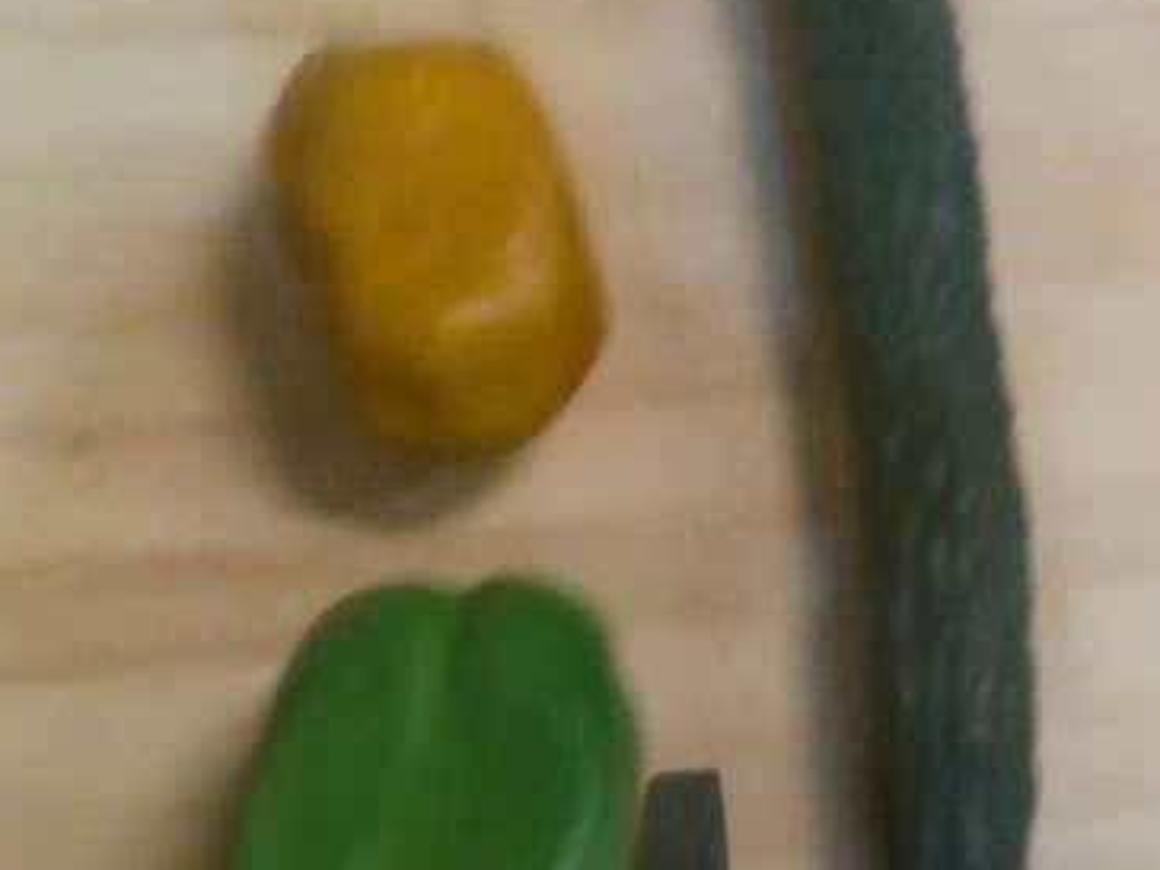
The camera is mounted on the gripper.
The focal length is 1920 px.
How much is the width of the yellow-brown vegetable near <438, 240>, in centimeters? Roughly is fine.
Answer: 5 centimeters
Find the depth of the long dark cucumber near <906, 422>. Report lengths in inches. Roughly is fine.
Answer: 15 inches
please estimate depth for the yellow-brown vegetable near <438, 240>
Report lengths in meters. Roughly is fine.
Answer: 0.35 meters
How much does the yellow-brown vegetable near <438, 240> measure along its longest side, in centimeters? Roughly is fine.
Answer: 8 centimeters
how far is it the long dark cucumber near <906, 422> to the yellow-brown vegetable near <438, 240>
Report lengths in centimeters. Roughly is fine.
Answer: 10 centimeters
